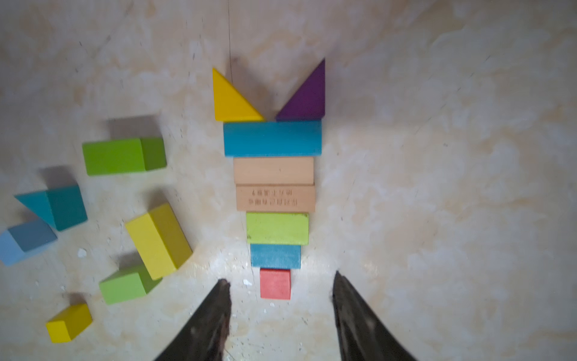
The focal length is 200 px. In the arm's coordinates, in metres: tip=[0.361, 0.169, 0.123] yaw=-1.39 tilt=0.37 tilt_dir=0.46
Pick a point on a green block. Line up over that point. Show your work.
Green block: pixel (271, 228)
Spot straight below the gripper: (294, 220)
Offset right in the picture ≈ -0.022 m
Offset up in the picture ≈ -0.008 m
Picture right, in the arm's axes = (cos(yaw), sin(yaw)) = (cos(-1.39), sin(-1.39)) = (0.180, -0.984)
Picture up, in the arm's axes = (-sin(yaw), cos(yaw)) = (0.984, 0.180)
Move = offset right × picture right + offset up × picture up = -0.022 × (0.180, -0.984) + (-0.008) × (0.984, 0.180) = (-0.012, 0.020) m
Target = tip + move = (0.361, 0.169) + (-0.012, 0.020) = (0.349, 0.189) m
Length of the move = √((-0.012)² + 0.020²) = 0.023 m
Lined up before moving (within 0.02 m)? 0.023 ≥ 0.02, so no
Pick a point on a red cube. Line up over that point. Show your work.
Red cube: pixel (275, 279)
Spot straight below the gripper: (294, 220)
Offset right in the picture ≈ -0.017 m
Offset up in the picture ≈ -0.057 m
Picture right, in the arm's axes = (cos(yaw), sin(yaw)) = (cos(-1.39), sin(-1.39)) = (0.180, -0.984)
Picture up, in the arm's axes = (-sin(yaw), cos(yaw)) = (0.984, 0.180)
Move = offset right × picture right + offset up × picture up = -0.017 × (0.180, -0.984) + (-0.057) × (0.984, 0.180) = (-0.059, 0.006) m
Target = tip + move = (0.361, 0.169) + (-0.059, 0.006) = (0.302, 0.175) m
Length of the move = √((-0.059)² + 0.006²) = 0.059 m
Lined up before moving (within 0.02 m)? 0.059 ≥ 0.02, so no
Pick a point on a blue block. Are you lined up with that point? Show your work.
Blue block: pixel (261, 138)
Spot straight below the gripper: (294, 220)
Offset right in the picture ≈ -0.030 m
Offset up in the picture ≈ 0.071 m
Picture right, in the arm's axes = (cos(yaw), sin(yaw)) = (cos(-1.39), sin(-1.39)) = (0.180, -0.984)
Picture up, in the arm's axes = (-sin(yaw), cos(yaw)) = (0.984, 0.180)
Move = offset right × picture right + offset up × picture up = -0.030 × (0.180, -0.984) + 0.071 × (0.984, 0.180) = (0.064, 0.042) m
Target = tip + move = (0.361, 0.169) + (0.064, 0.042) = (0.425, 0.211) m
Length of the move = √(0.064² + 0.042²) = 0.077 m
Lined up (within 0.02 m)? 0.077 ≥ 0.02, so no
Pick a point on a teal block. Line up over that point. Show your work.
Teal block: pixel (57, 205)
Spot straight below the gripper: (294, 220)
Offset right in the picture ≈ -0.242 m
Offset up in the picture ≈ 0.008 m
Picture right, in the arm's axes = (cos(yaw), sin(yaw)) = (cos(-1.39), sin(-1.39)) = (0.180, -0.984)
Picture up, in the arm's axes = (-sin(yaw), cos(yaw)) = (0.984, 0.180)
Move = offset right × picture right + offset up × picture up = -0.242 × (0.180, -0.984) + 0.008 × (0.984, 0.180) = (-0.036, 0.240) m
Target = tip + move = (0.361, 0.169) + (-0.036, 0.240) = (0.325, 0.409) m
Length of the move = √((-0.036)² + 0.240²) = 0.243 m
Lined up before moving (within 0.02 m)? 0.243 ≥ 0.02, so no
